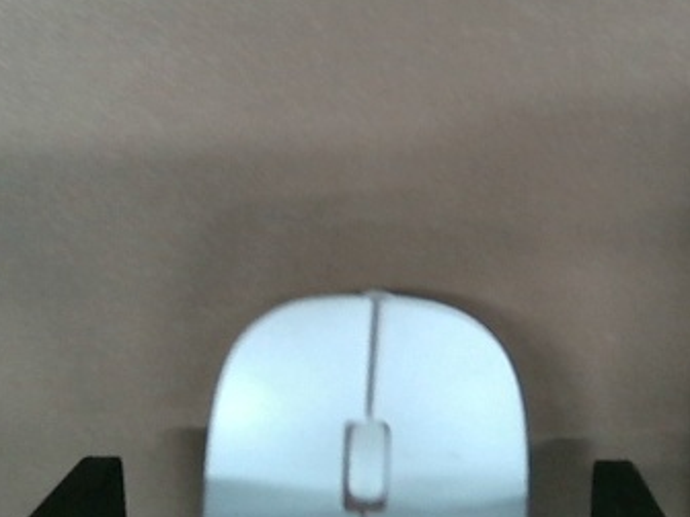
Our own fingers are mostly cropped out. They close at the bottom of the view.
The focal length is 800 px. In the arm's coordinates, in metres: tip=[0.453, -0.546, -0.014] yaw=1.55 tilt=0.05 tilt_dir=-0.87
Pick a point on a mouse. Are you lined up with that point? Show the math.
Mouse: pixel (368, 448)
Where the gripper would land: (359, 510)
Gap right in the picture ≈ 0.005 m
Gap up in the picture ≈ 0.026 m
Picture right, in the arm's axes = (cos(yaw), sin(yaw)) = (cos(1.55), sin(1.55)) = (0.021, 1.000)
Picture up, in the arm's axes = (-sin(yaw), cos(yaw)) = (-1.000, 0.021)
Move = gap right × picture right + gap up × picture up = 0.005 × (0.021, 1.000) + 0.026 × (-1.000, 0.021) = (-0.026, 0.006) m
Goal = tip + move = (0.453, -0.546) + (-0.026, 0.006) = (0.427, -0.540) m
Length of the move = √((-0.026)² + 0.006²) = 0.027 m
Lined up (within 0.02 m)? 0.027 ≥ 0.02, so no
